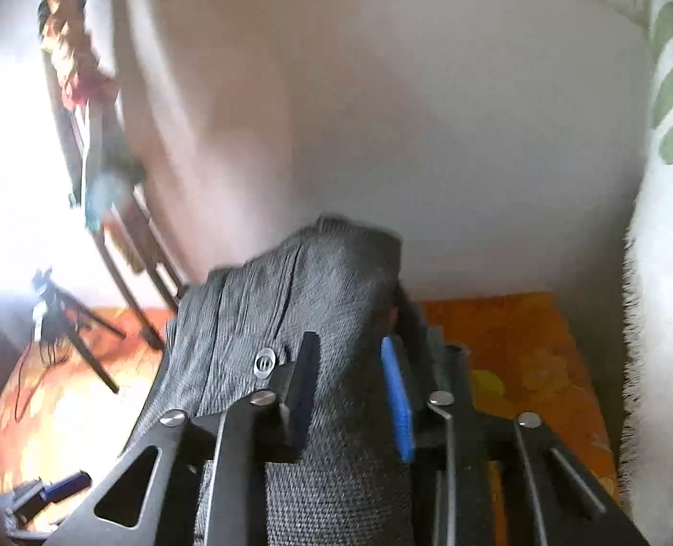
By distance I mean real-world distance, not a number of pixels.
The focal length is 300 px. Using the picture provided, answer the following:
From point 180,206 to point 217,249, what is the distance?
73 millimetres

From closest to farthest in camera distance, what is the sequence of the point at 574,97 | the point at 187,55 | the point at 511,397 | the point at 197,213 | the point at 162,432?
the point at 162,432
the point at 574,97
the point at 187,55
the point at 511,397
the point at 197,213

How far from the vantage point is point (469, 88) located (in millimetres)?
193

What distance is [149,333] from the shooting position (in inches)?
13.31

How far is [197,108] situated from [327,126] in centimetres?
13.3

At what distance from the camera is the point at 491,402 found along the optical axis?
10.09 inches

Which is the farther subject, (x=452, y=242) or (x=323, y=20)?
(x=452, y=242)

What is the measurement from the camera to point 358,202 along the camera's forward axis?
28.5 cm

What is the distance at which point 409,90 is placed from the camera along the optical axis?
20.6 centimetres

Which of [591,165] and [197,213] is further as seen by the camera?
[197,213]

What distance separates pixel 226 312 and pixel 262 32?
236 mm

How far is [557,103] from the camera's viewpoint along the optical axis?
17.6 centimetres

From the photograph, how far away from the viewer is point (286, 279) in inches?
8.10

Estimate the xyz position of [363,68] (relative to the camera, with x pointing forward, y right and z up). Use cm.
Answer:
(20.0, 2.0, 16.7)

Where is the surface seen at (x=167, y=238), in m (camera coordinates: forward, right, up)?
(0.346, -0.225, 0.045)

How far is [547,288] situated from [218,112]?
0.441m

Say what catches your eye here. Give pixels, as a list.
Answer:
- grey pants (307, 308)

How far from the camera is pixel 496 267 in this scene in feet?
1.026
